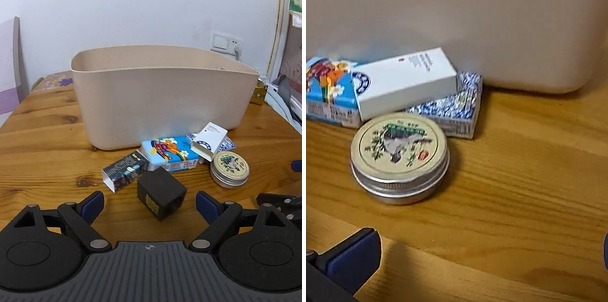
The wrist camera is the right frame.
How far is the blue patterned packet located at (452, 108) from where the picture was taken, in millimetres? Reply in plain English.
The blue patterned packet located at (452, 108) appears at a camera distance of 209 millimetres.
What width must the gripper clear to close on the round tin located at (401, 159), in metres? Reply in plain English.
A gripper closing on the round tin located at (401, 159) needs an opening of about 0.051 metres.
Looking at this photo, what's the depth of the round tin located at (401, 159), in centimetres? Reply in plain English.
The round tin located at (401, 159) sits 17.8 centimetres from the camera.
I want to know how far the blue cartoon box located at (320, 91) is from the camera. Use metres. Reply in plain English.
Seen from the camera, the blue cartoon box located at (320, 91) lies at a depth of 0.209 metres.
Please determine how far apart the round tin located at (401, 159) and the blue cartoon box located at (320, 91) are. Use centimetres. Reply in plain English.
The distance of the round tin located at (401, 159) from the blue cartoon box located at (320, 91) is about 8.2 centimetres.
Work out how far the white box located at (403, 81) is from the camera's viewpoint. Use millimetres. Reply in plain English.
Along the camera's viewing axis, the white box located at (403, 81) is 198 millimetres out.
